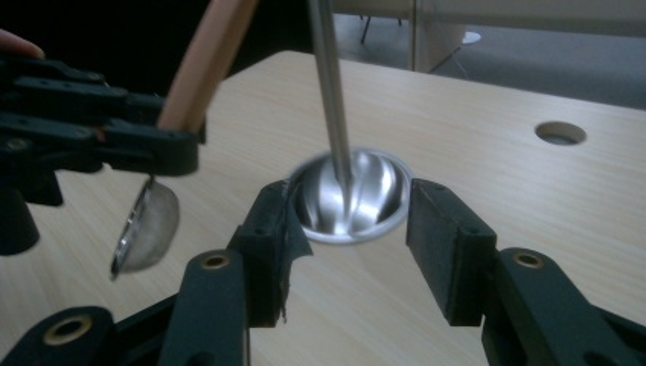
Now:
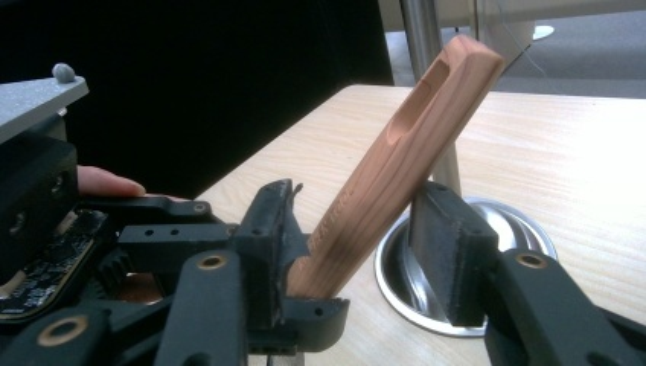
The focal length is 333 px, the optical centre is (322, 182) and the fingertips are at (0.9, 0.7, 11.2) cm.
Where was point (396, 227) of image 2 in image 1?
[303, 168]
